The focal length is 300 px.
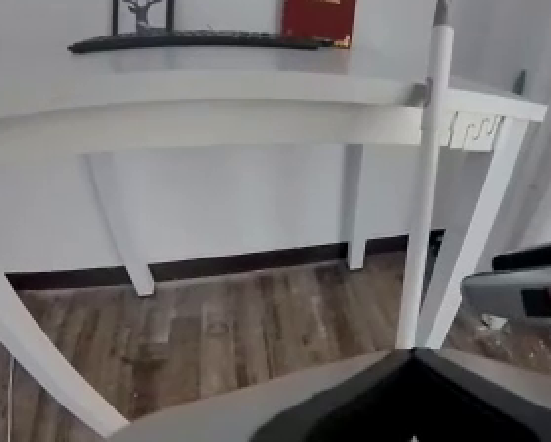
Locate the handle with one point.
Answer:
(427, 182)

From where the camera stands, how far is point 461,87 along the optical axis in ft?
0.81

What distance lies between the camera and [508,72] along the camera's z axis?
2.372 feet

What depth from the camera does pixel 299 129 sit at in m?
0.28

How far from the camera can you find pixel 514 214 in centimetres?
65.8

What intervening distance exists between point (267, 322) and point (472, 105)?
85.2 cm

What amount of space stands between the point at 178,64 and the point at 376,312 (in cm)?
89.0

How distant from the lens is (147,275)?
1.05 metres

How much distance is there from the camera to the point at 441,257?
45.4cm

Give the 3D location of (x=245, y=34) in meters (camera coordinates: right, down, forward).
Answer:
(-0.078, -0.344, 0.532)

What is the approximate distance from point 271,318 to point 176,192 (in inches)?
18.43

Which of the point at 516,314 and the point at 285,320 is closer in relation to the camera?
the point at 516,314

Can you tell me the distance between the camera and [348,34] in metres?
0.66

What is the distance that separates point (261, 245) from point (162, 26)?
2.298 ft

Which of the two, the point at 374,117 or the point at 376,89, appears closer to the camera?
the point at 376,89

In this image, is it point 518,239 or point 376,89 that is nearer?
point 376,89

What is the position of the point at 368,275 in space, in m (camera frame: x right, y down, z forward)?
(0.328, 0.205, 1.058)

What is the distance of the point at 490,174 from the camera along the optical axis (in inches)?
12.46
